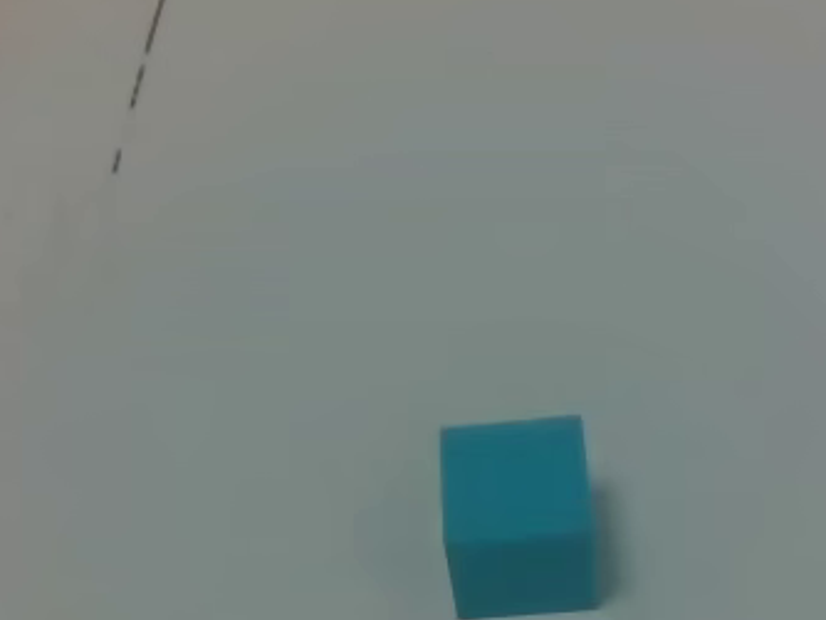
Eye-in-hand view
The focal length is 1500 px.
> The small matte cyan cube near (520, 517) — how wide is it in reality?
42 mm
